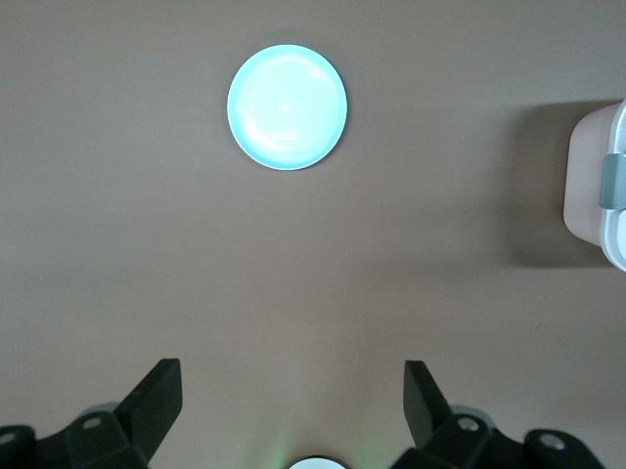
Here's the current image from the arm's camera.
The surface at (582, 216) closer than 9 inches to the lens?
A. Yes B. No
B
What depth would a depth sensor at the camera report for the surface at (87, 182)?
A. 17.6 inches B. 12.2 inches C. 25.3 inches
C
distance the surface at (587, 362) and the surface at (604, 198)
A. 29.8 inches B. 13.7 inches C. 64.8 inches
B
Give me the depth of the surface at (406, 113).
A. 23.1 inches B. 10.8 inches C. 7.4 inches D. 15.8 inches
A
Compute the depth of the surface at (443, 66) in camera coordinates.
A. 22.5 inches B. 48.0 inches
A
